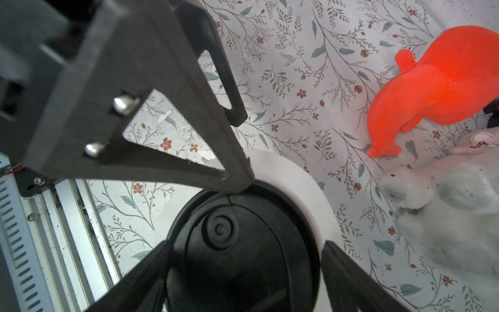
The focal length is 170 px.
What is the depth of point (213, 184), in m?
0.082
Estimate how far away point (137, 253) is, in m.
0.258
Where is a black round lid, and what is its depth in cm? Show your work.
Pixel: (245, 263)
Edge pixels: (172, 246), (316, 246)
Span in pixels = 316 - 172 = 144 px
Real span ~ 7.8 cm
Distance from the camera = focal length * real span / span in pixels = 170 * 7.8 / 144 = 9.2 cm
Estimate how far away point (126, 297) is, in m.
0.061
